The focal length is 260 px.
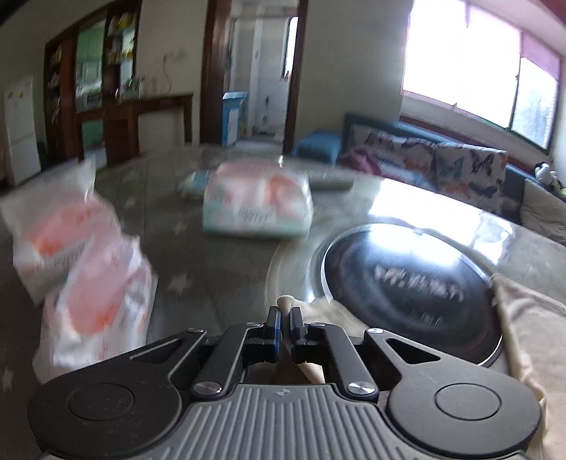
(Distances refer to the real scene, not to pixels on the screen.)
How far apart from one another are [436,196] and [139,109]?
184.6cm

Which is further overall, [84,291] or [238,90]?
[238,90]

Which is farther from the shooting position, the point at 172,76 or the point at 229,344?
the point at 172,76

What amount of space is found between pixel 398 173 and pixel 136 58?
8.365 feet

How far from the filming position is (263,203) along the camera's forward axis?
0.263m

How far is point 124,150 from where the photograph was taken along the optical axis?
2.277 m

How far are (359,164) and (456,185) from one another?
0.769m

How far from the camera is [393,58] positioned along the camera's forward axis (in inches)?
53.66

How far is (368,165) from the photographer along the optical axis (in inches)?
53.22

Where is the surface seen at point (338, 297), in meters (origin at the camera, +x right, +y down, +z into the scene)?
(0.049, 0.044, 0.231)

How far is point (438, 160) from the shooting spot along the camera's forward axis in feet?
4.810

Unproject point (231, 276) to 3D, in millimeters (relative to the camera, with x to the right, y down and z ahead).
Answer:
(-47, 26, 237)

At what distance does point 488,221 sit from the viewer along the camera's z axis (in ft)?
1.420

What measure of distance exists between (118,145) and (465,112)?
3575 millimetres

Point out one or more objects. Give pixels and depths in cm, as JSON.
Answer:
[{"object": "black round plate", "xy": [406, 286], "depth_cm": 25.0}]

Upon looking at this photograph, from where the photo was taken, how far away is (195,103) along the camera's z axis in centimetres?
192.5

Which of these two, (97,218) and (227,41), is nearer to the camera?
(97,218)

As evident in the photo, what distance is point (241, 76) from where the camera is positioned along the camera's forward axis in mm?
3369
